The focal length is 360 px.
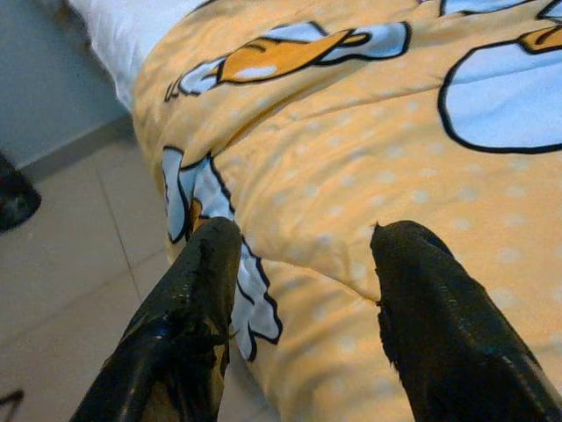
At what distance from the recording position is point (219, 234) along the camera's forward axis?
96 mm

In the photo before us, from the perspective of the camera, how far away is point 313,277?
224mm

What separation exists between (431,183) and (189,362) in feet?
0.622

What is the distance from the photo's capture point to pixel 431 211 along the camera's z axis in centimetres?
19.9

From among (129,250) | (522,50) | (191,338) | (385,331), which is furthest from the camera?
(129,250)

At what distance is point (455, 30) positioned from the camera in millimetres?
307

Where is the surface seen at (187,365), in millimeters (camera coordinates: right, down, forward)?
(-16, 28, 63)

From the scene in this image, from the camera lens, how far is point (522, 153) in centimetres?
20.9

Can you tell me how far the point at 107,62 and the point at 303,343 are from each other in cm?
77.1

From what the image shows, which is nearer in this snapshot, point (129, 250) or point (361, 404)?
point (361, 404)

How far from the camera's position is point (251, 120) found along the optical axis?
335 mm

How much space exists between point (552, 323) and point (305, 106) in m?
0.230

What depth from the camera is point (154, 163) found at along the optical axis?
473 millimetres

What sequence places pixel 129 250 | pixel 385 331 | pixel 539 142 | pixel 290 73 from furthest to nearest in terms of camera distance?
pixel 129 250 → pixel 290 73 → pixel 539 142 → pixel 385 331

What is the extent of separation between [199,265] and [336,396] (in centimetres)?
13.2

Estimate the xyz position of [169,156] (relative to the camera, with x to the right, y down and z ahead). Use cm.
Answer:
(-12.9, -6.3, 41.4)

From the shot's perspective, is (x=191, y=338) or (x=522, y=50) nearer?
(x=191, y=338)

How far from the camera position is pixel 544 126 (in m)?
0.215

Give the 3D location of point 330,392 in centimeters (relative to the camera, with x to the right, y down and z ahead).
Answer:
(2.5, 9.0, 17.4)

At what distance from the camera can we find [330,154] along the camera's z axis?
264 mm

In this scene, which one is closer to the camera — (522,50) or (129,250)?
(522,50)

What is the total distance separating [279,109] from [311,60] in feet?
0.193

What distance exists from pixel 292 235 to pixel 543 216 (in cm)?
14.2
